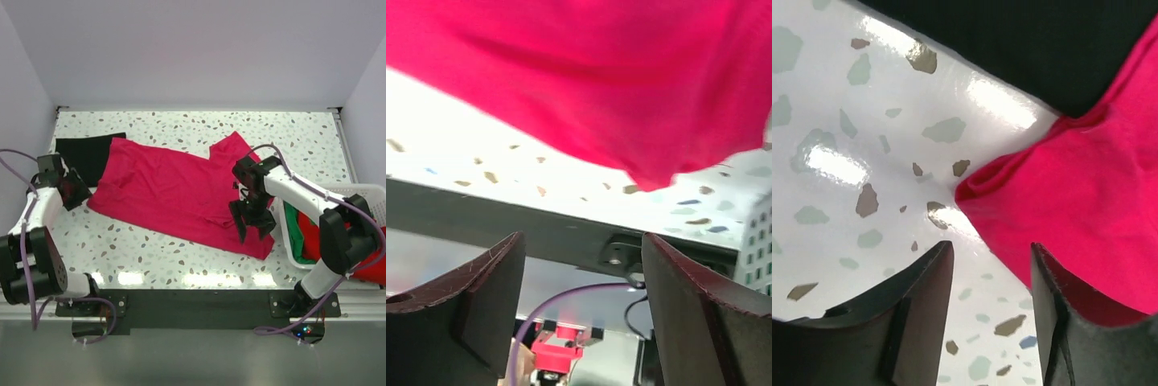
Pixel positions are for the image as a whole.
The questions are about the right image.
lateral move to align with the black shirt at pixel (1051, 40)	3 centimeters right
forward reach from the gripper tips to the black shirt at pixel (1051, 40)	9 centimeters
